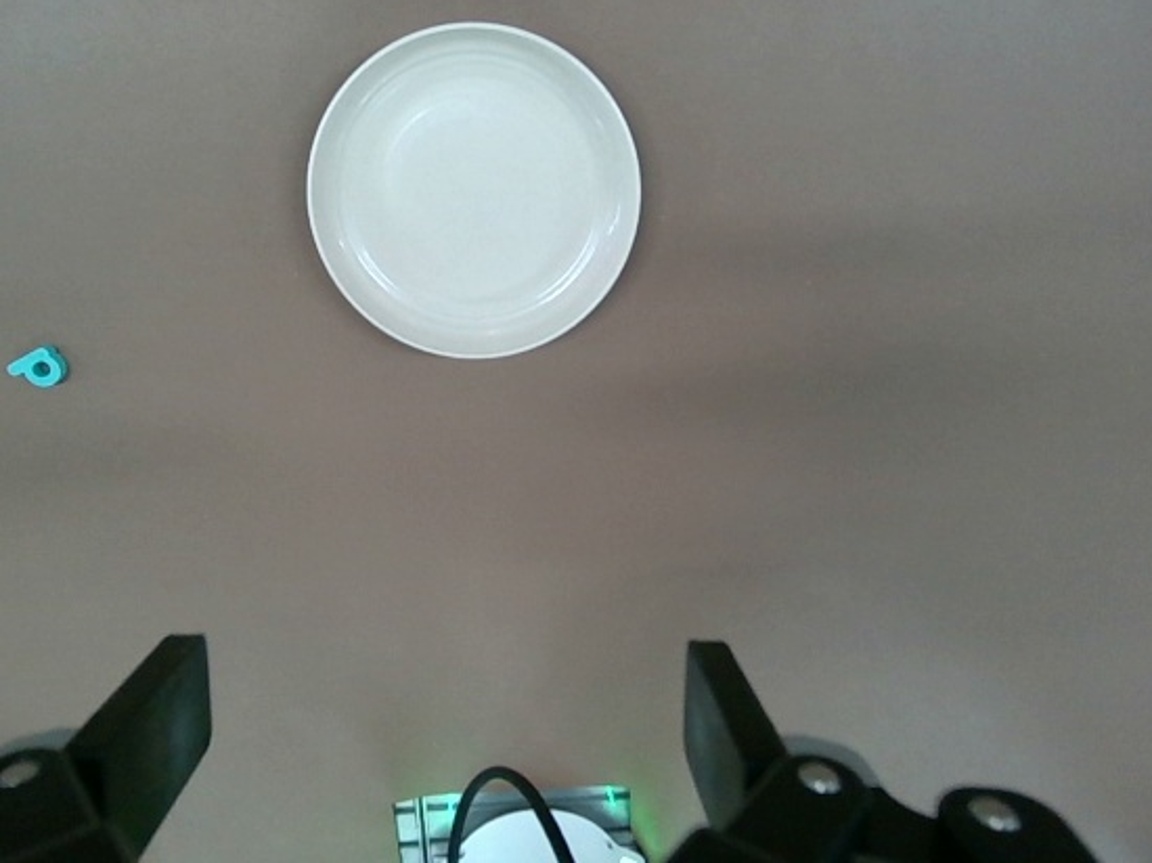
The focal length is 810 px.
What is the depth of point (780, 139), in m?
0.503
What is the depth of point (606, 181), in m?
0.496
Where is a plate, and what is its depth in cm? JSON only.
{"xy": [476, 187], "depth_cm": 50.0}
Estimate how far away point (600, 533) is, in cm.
59.0
